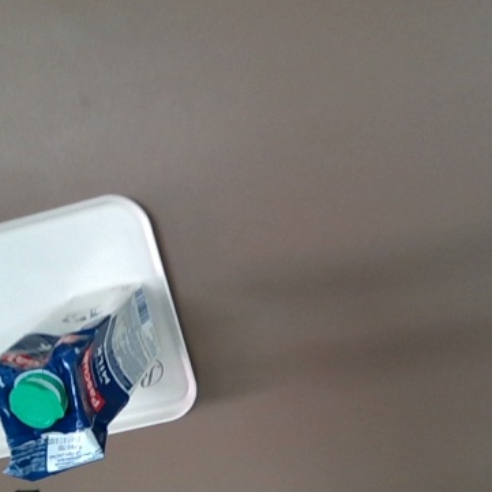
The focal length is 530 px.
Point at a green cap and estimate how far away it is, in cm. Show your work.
Position in the image: (38, 401)
Endpoints: (26, 424), (52, 373)
Size in the image = sqrt((52 - 26)**2 + (424 - 373)**2) = 57 px
True size ~ 3.5 cm
Depth = focal length * true size / size in the image = 530 * 3.5 / 57 = 32.5 cm
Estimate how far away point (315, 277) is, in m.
0.488
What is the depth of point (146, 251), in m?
0.485
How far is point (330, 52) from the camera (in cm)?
43.7
